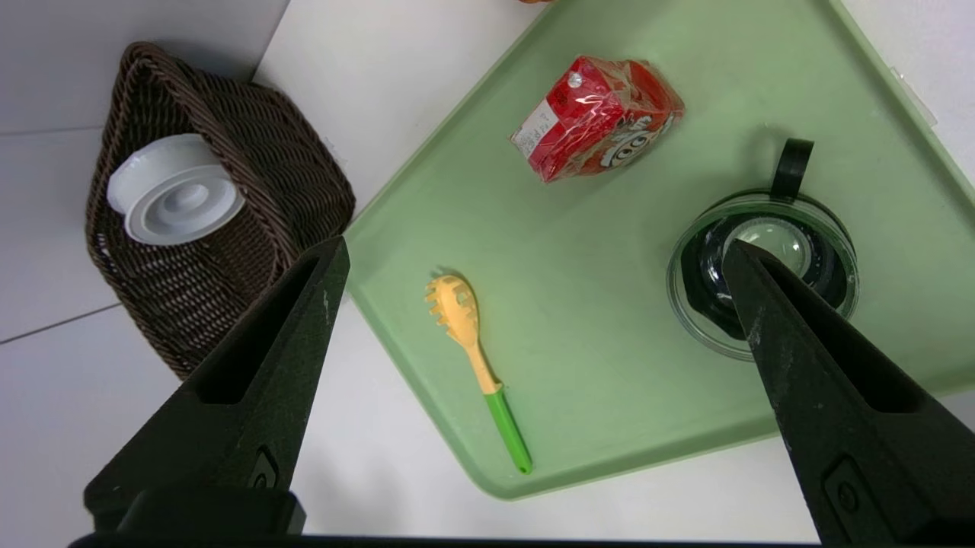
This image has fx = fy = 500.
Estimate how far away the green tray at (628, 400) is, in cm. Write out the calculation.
Physical size ≈ 40.7 cm
Edge pixels: (353, 296), (942, 149)
Apparent size = √((942 − 353)² + (296 − 149)²) = 607 px
Depth = focal length × physical size ÷ apparent size = 500 × 40.7 ÷ 607 = 33.5 cm
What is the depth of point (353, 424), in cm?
53.7
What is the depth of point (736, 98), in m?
0.24
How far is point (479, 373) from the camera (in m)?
0.38
